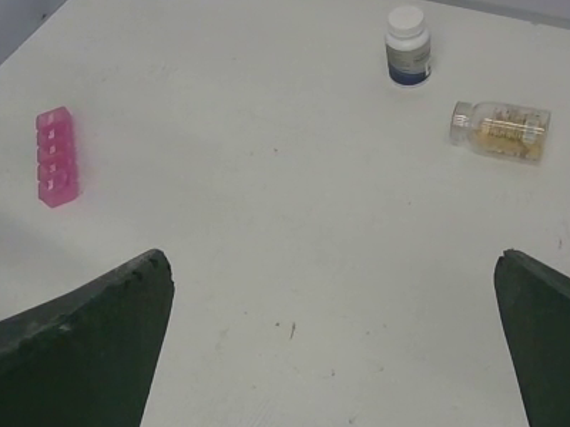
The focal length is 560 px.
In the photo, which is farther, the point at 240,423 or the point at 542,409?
the point at 240,423

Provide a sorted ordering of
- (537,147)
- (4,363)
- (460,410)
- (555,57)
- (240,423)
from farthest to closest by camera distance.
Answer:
(555,57), (537,147), (240,423), (460,410), (4,363)

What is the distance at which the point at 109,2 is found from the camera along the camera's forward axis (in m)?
0.88

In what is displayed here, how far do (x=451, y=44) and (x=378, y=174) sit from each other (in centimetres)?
20.9

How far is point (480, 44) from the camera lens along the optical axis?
65.0 cm

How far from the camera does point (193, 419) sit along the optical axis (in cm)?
50.8

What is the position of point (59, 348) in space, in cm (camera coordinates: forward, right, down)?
(9.4, -3.6, 2.2)

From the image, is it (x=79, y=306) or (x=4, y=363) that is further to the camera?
(x=79, y=306)

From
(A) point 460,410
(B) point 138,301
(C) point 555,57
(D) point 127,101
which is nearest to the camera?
(B) point 138,301

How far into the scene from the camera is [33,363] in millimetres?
86

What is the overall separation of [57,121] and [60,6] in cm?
35.7

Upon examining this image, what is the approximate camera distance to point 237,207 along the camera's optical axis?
0.61 metres

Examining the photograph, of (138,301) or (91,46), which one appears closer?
(138,301)

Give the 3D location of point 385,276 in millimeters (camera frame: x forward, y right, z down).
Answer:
(529, 97, 61)

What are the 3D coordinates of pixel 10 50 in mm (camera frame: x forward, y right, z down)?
(942, -448, -269)

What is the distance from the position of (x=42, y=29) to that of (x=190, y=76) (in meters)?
0.30

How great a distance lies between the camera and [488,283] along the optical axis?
19.67 inches

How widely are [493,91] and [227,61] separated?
34.6 cm

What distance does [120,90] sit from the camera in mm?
761

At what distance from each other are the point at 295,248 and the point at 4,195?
1.256ft

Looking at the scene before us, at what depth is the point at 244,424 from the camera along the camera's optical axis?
1.621 feet

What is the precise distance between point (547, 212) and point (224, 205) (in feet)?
1.11

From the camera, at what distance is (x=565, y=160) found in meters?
0.54
